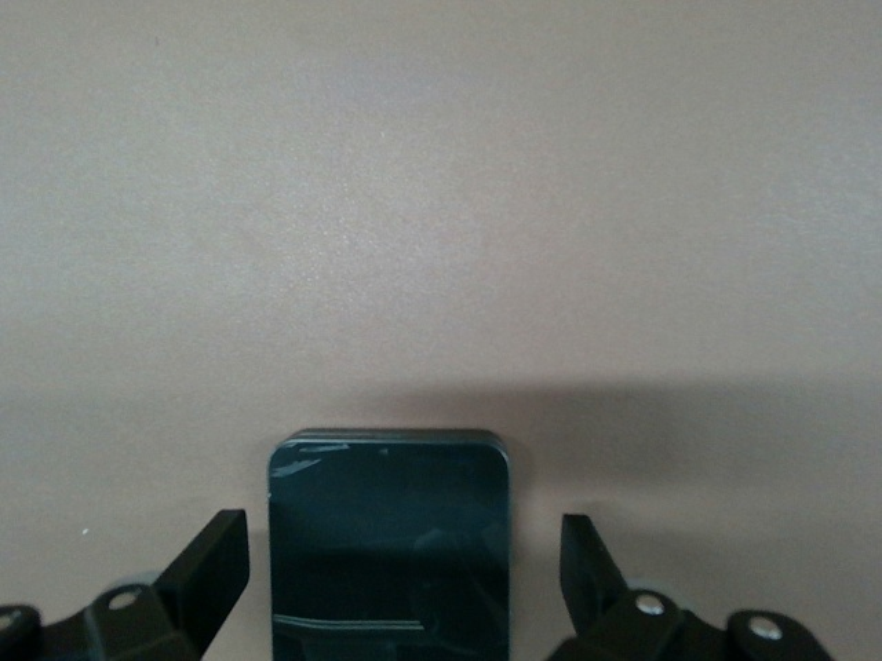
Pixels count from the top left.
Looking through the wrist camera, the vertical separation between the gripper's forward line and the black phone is 0.4 centimetres down.
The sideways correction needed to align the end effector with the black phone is 0.6 centimetres to the left.
